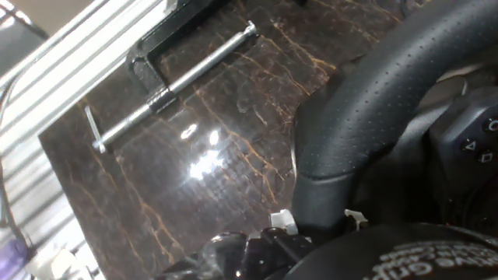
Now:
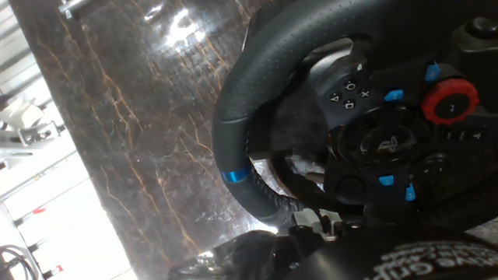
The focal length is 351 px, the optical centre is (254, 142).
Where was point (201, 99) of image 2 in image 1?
[252, 210]
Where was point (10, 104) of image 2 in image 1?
[39, 253]
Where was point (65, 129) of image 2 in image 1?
[100, 273]
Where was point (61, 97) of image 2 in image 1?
[95, 237]
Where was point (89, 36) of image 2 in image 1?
[124, 166]
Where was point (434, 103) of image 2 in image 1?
out of view
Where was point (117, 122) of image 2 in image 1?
[159, 255]
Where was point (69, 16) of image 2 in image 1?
[103, 151]
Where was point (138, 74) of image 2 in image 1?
[179, 196]
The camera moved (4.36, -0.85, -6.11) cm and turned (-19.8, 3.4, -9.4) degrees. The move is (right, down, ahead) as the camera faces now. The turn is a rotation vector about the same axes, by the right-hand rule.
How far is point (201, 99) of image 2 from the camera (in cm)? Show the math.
Match in image 1: (252, 210)
Lens distortion: small
With the camera's turn undone = (252, 210) rotated by (19.8, -3.4, 9.4) degrees = (230, 85)
Shift in x = 230 − 201 = 29 px
Pixels from centre = 230 − 254 = -24 px
Depth = (focal length × move right − pixels from centre × move ahead) / shift = (351 × 4.36 − (-24) × (-6.11)) / 29 = (1530.36 − 146.64) / 29 = 1383.72 / 29 = 47.7 cm
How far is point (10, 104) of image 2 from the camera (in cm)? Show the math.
Match in image 1: (39, 253)
Lens distortion: small
With the camera's turn undone = (39, 253) rotated by (19.8, -3.4, 9.4) degrees = (11, 92)
Shift in y = 92 − 104 = -12 px
Pixels from centre = 92 − 142 = -50 px
Depth = (focal length × move down − pixels from centre × move ahead) / shift = (351 × (-0.85) − (-50) × (-6.11)) / (-12) = (-298.35 − 305.5) / (-12) = -603.85 / (-12) = 50.3 cm
